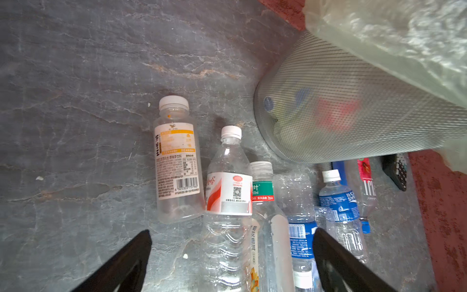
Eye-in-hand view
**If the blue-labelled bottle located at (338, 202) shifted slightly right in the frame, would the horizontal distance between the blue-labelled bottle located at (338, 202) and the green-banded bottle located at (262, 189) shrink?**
No.

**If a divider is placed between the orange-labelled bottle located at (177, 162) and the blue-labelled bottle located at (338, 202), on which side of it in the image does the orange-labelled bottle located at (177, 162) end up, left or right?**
Left.

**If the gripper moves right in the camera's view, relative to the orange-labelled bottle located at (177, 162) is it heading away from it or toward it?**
Away from it.

